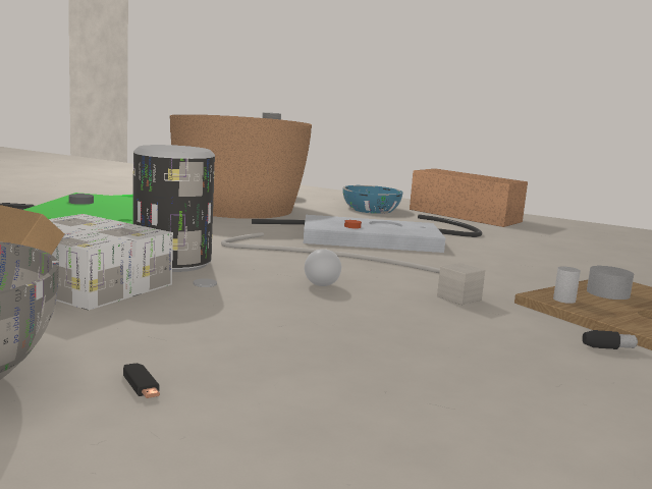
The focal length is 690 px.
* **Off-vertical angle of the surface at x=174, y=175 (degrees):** 0 deg
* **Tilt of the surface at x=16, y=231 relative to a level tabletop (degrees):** 48 deg
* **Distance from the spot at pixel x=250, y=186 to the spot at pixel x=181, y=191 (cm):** 27.6 cm
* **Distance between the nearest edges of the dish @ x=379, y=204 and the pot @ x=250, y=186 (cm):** 7.3 cm
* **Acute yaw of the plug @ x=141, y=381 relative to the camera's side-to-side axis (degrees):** 59 deg
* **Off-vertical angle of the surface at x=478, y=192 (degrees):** 0 deg
